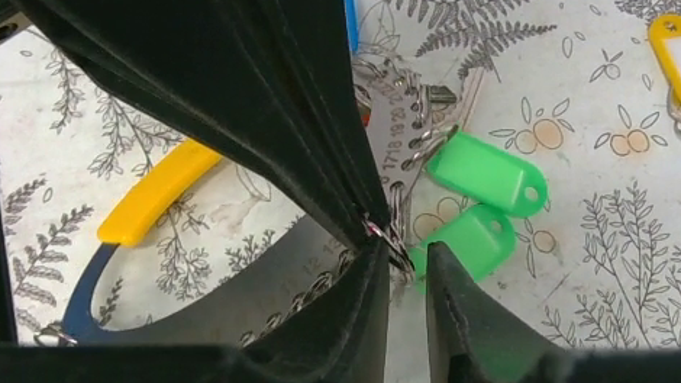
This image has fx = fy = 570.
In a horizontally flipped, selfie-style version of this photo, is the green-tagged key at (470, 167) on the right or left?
left

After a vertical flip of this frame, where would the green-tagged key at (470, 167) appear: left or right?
right

